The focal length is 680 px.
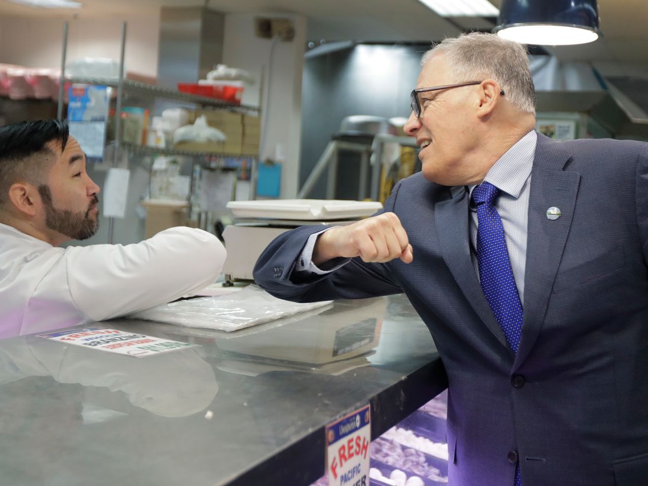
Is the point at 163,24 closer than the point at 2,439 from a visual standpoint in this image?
No

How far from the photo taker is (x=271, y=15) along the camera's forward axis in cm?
797

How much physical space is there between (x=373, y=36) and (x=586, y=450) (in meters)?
8.37

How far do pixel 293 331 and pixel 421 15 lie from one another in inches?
263

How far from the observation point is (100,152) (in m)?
4.90

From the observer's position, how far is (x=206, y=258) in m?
1.61

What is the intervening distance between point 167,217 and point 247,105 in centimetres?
143

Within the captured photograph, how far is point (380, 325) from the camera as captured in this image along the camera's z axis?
1.68m

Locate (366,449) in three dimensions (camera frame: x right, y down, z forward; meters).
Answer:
(0.06, 0.31, 1.01)

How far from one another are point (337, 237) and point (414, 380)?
1.05 feet

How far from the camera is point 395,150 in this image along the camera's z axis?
269 inches

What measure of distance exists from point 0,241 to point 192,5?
6.73m

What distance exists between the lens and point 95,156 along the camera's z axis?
16.1ft

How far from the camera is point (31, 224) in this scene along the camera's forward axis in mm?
1738

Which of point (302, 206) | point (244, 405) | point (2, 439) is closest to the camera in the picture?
point (2, 439)

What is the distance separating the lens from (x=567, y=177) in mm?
1371

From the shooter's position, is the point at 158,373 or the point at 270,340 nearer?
the point at 158,373

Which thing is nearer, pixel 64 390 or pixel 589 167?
pixel 64 390

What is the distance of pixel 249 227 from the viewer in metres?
2.07

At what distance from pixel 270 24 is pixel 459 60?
681 centimetres

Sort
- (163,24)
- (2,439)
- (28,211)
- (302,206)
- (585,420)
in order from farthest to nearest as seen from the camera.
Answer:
(163,24)
(302,206)
(28,211)
(585,420)
(2,439)

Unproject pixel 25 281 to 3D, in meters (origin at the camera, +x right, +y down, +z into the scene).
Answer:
(-0.66, 0.09, 1.49)

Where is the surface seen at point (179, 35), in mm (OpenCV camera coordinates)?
(-1672, -2396, 7791)
